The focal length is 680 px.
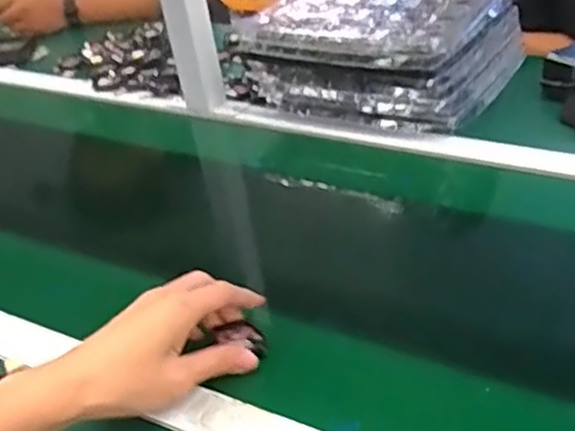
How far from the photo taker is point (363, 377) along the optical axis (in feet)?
3.398

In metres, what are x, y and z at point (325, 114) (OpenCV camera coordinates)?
(0.051, -0.125, 0.880)

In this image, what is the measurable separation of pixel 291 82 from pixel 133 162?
32.75 inches

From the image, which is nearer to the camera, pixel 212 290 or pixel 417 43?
pixel 212 290

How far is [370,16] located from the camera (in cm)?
87.2

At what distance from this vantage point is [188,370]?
1.558ft

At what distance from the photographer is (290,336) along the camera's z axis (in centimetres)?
110.2

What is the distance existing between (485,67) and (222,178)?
0.387 m

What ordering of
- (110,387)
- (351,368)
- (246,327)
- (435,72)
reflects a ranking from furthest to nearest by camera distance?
1. (351,368)
2. (435,72)
3. (246,327)
4. (110,387)

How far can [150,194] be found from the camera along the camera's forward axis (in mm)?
1635

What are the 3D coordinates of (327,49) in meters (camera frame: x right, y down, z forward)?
(0.050, -0.191, 0.826)

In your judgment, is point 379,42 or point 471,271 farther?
point 471,271

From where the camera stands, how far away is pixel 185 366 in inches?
18.67

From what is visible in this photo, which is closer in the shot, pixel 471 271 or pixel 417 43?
pixel 417 43

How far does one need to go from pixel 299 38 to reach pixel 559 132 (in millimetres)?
330

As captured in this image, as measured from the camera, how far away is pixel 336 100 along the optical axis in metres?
0.852

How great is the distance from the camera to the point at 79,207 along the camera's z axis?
167.8cm

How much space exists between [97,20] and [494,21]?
2.586 ft

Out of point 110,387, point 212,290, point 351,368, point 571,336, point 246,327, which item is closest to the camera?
point 110,387

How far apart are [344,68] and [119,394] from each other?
20.18 inches

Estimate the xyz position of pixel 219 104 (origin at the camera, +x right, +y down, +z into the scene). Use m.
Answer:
(-0.086, -0.142, 0.937)

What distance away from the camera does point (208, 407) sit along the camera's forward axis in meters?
0.485

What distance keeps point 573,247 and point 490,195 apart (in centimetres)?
12.7
